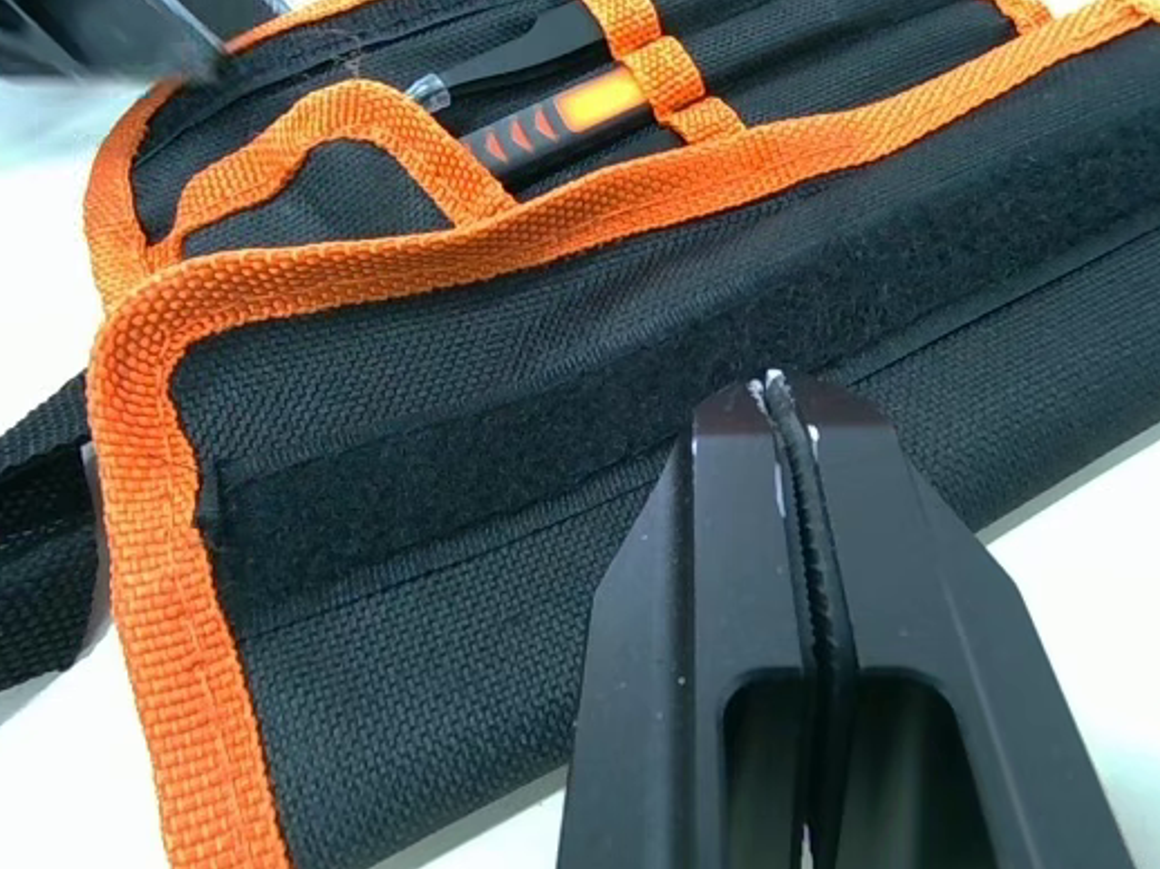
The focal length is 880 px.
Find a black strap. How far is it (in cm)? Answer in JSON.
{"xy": [27, 493], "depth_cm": 10.1}
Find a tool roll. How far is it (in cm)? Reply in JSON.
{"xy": [422, 325], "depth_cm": 10.9}
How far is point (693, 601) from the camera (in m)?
0.062
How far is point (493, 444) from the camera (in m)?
0.102
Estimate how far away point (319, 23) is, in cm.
15.0
